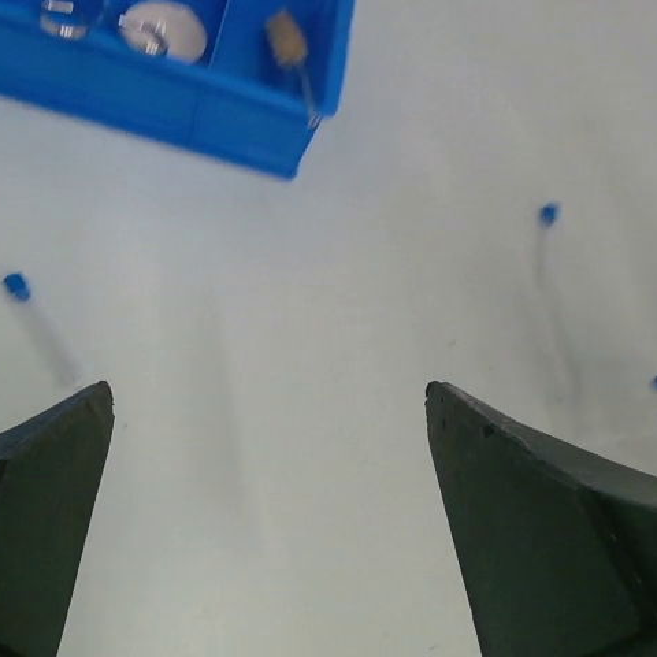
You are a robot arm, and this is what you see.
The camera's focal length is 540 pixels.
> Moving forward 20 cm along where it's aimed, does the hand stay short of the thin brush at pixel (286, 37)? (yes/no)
Yes.
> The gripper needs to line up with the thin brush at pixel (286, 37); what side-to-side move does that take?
Right 14 mm.
